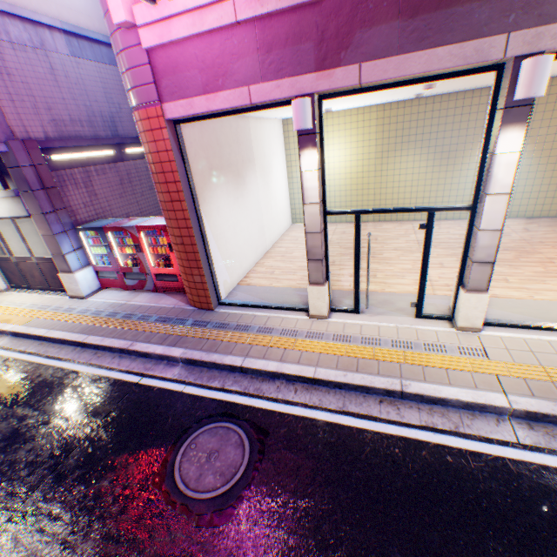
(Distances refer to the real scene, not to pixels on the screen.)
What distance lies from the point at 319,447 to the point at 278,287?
14.8 feet

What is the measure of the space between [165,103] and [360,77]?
344 centimetres

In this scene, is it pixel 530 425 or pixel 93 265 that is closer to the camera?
pixel 530 425

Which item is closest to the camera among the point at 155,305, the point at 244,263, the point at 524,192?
the point at 155,305

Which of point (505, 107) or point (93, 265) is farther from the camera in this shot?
point (93, 265)

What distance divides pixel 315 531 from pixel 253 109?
20.0 ft

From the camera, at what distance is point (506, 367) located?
14.6 feet

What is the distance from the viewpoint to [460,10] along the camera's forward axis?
11.4ft

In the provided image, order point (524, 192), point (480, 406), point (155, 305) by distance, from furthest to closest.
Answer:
1. point (524, 192)
2. point (155, 305)
3. point (480, 406)

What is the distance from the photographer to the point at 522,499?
10.1 feet

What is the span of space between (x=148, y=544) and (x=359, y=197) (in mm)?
11910

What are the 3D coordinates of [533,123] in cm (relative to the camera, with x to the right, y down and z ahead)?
(841, -511, 916)

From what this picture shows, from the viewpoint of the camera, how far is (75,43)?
8133 millimetres

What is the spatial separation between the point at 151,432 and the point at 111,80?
428 inches

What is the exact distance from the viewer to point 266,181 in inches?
398

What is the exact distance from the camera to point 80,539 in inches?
128

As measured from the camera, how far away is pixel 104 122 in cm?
911

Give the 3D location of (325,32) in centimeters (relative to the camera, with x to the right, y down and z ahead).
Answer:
(67, -350, 396)

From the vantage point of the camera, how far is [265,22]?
4113 millimetres

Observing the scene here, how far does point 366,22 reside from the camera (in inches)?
149

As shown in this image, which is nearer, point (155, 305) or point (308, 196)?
point (308, 196)

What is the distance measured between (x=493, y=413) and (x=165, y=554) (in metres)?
4.53

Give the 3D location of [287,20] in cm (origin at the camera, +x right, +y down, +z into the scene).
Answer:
(13, -373, 403)
